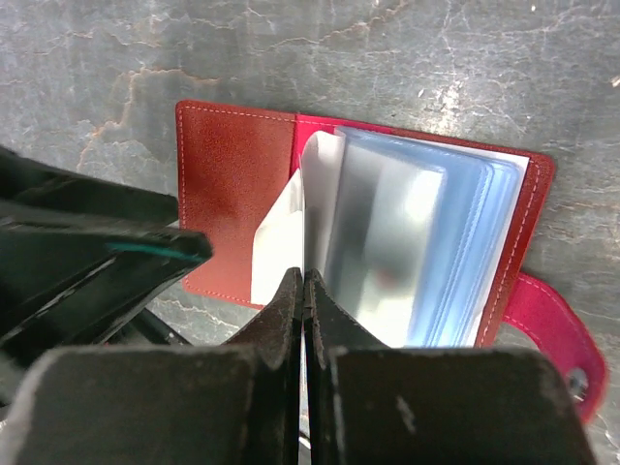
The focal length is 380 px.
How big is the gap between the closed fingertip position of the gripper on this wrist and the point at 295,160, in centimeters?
5.5

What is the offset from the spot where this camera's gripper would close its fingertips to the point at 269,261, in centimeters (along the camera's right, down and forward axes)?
(-1.7, -0.4, 3.9)

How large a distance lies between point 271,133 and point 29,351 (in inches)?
5.00

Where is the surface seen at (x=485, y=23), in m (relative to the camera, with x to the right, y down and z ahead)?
(0.060, -0.071, 0.128)

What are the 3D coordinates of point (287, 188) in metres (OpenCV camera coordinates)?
(-0.010, -0.021, 0.173)

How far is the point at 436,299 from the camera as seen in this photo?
152 mm

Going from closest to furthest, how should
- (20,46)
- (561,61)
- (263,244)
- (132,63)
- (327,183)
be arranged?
(561,61) < (327,183) < (263,244) < (132,63) < (20,46)

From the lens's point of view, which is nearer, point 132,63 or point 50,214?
point 50,214

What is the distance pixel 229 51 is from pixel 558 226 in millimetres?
168

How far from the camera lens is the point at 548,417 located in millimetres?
31

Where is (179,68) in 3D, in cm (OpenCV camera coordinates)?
(-7.3, -9.4, 21.5)

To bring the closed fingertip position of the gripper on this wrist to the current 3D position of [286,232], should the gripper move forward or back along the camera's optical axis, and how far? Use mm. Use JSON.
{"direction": "forward", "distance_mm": 28}

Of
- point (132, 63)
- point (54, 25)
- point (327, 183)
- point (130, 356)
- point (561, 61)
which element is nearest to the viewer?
point (130, 356)

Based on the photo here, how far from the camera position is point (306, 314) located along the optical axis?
0.328ft

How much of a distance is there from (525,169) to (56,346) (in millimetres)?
182

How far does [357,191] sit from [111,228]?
97 mm

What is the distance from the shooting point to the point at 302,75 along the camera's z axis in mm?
172

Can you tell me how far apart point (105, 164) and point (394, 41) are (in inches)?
9.20

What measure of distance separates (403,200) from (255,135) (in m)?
0.075

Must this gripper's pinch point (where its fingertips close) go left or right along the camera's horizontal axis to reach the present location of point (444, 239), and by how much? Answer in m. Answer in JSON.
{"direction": "right", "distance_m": 0.054}

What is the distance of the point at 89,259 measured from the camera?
14.0 cm

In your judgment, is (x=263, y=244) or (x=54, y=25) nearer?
(x=263, y=244)

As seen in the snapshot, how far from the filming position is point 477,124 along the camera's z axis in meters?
0.137

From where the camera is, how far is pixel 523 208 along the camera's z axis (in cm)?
13.1

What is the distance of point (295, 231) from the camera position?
0.175 m

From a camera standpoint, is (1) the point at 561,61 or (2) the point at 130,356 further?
(1) the point at 561,61

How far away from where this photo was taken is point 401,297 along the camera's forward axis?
159 mm
